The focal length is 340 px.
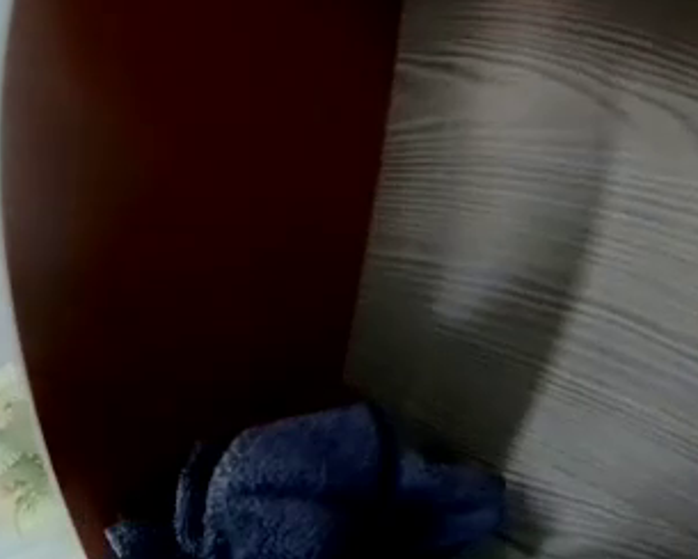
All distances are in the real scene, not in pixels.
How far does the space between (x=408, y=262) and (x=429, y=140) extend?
0.162 ft

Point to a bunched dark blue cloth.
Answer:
[307,502]

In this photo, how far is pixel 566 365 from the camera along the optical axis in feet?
0.390

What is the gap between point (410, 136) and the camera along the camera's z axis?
14.5cm

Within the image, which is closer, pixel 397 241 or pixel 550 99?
pixel 550 99

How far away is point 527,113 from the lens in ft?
0.402

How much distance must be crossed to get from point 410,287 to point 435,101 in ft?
0.247

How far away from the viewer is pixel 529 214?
4.93 inches

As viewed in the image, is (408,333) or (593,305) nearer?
(593,305)

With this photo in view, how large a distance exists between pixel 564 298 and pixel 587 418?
4.5 centimetres

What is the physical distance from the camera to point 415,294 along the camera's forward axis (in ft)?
0.488

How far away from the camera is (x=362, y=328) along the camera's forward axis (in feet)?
0.530

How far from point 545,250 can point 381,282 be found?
67 millimetres

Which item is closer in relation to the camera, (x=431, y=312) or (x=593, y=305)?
(x=593, y=305)

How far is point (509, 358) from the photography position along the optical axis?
129mm

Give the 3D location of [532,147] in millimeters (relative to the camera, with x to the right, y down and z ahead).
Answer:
(66, -49, 123)

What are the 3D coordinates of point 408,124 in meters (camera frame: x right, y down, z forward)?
(0.025, -0.064, 0.145)

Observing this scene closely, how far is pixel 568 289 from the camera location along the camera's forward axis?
4.69 inches
